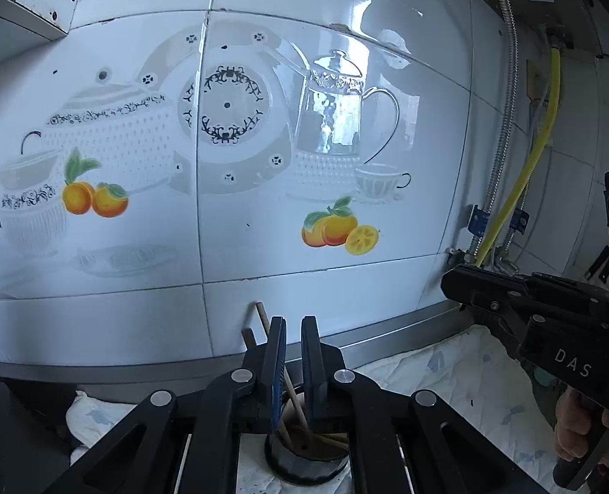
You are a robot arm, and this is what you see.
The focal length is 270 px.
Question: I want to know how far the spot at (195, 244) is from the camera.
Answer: 0.224m

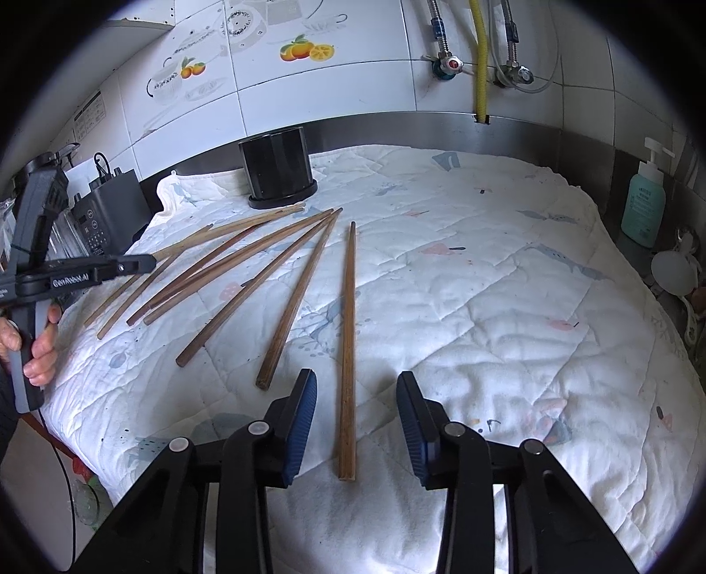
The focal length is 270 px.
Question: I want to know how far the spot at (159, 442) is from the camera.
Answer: 0.110m

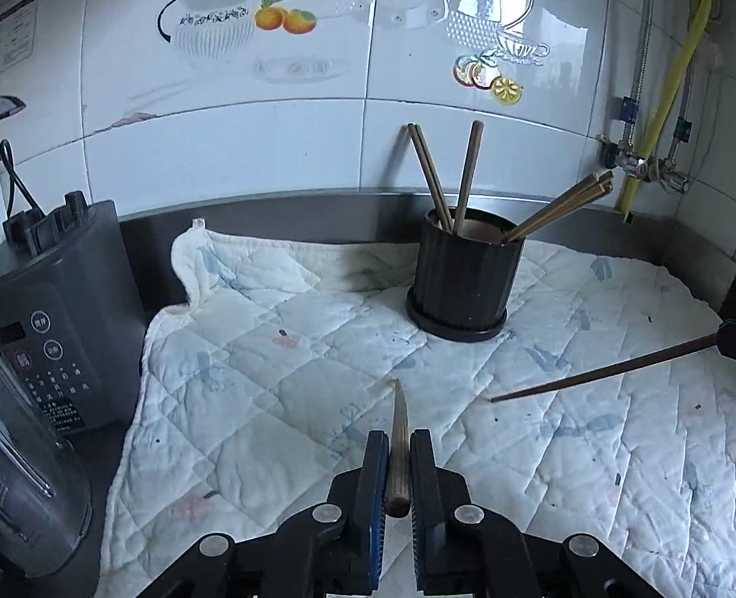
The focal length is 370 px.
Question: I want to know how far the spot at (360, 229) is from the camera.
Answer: 0.430m

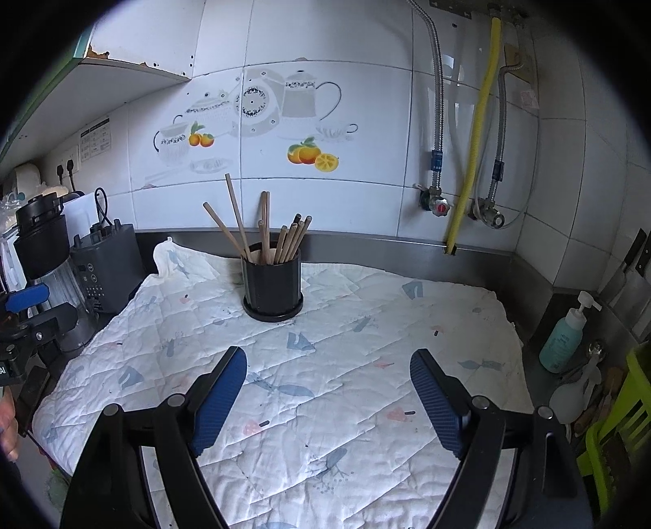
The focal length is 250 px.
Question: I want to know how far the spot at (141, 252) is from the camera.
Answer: 0.509m

